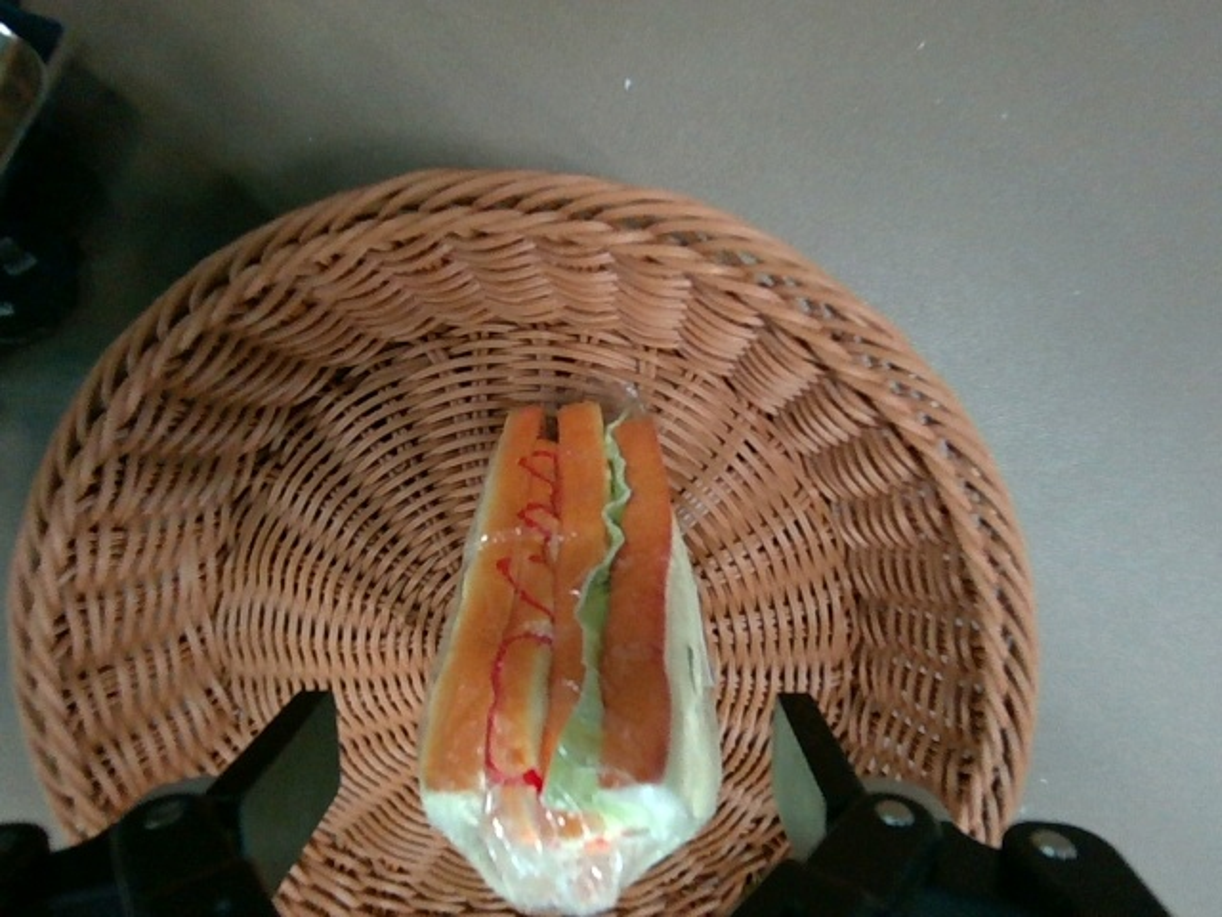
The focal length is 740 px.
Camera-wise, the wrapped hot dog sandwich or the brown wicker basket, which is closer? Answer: The wrapped hot dog sandwich.
